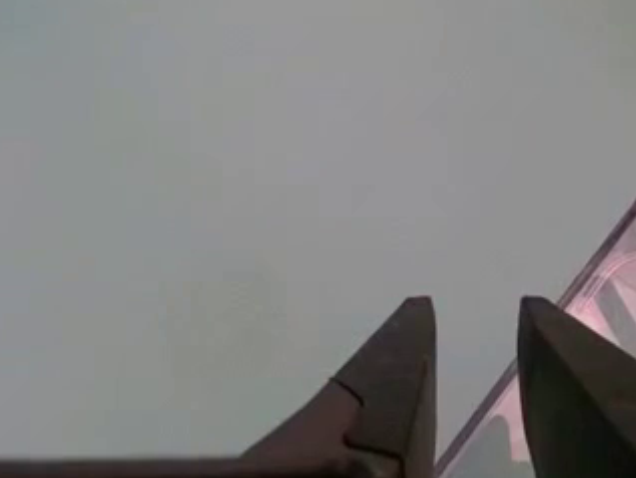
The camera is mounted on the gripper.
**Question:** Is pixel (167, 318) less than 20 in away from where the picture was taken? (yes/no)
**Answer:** yes

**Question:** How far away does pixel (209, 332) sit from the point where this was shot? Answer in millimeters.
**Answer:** Along the camera's viewing axis, pixel (209, 332) is 247 mm out.

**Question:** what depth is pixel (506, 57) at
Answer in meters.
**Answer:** The z-distance from the camera to pixel (506, 57) is 0.258 m.

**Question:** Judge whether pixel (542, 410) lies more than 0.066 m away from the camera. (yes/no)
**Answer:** yes

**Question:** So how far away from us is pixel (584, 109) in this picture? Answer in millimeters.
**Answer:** Seen from the camera, pixel (584, 109) lies at a depth of 247 mm.

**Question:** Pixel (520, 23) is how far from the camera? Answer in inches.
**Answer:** From the lens, pixel (520, 23) is about 10.3 in away.

